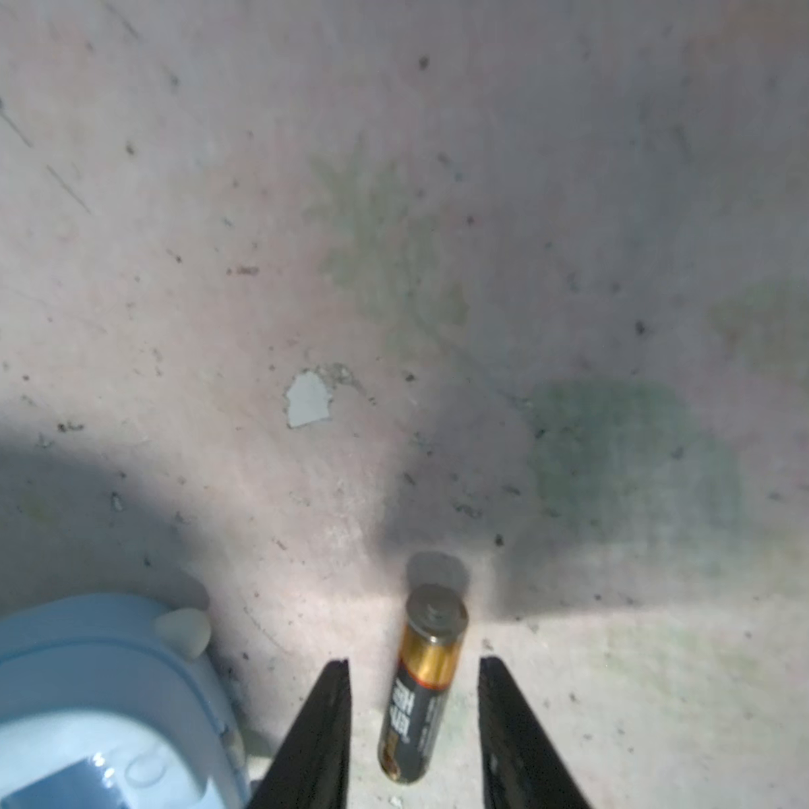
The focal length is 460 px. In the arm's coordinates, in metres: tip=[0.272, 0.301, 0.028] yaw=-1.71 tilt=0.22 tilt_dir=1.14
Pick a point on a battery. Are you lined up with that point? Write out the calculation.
Battery: pixel (423, 700)
Spot straight below the gripper: (409, 668)
Offset right in the picture ≈ 0.003 m
Offset up in the picture ≈ -0.008 m
Picture right, in the arm's axes = (cos(yaw), sin(yaw)) = (cos(-1.71), sin(-1.71)) = (-0.139, -0.990)
Picture up, in the arm's axes = (-sin(yaw), cos(yaw)) = (0.990, -0.139)
Move = offset right · picture right + offset up · picture up = 0.003 · (-0.139, -0.990) + (-0.008) · (0.990, -0.139) = (-0.008, -0.002) m
Target = tip + move = (0.272, 0.301) + (-0.008, -0.002) = (0.264, 0.299) m
Distance to move = √((-0.008)² + (-0.002)²) = 0.008 m
Lined up (within 0.02 m)? 0.008 < 0.02, so yes
